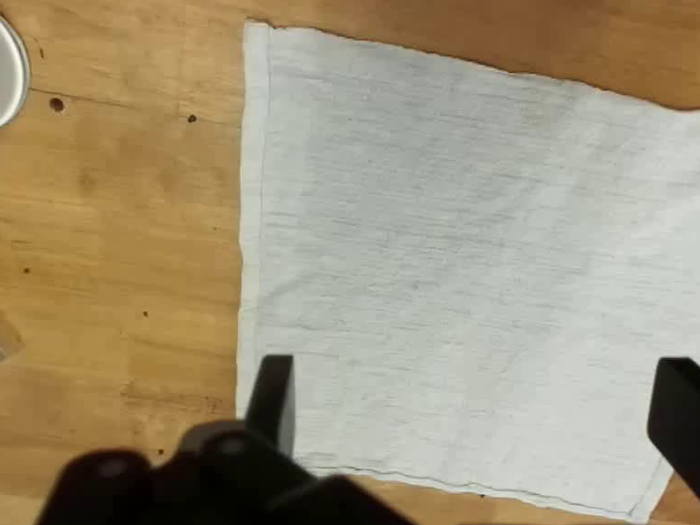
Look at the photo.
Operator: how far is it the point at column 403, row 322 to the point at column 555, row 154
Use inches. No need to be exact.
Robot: Approximately 7 in
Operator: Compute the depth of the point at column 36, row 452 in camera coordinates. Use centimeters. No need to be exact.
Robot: Approximately 62 cm
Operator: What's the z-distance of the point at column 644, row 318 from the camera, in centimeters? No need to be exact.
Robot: Approximately 54 cm
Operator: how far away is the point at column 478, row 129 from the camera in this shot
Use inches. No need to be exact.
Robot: Approximately 18 in
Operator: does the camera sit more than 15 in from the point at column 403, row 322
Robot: Yes
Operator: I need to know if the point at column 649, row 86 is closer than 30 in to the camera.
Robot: Yes
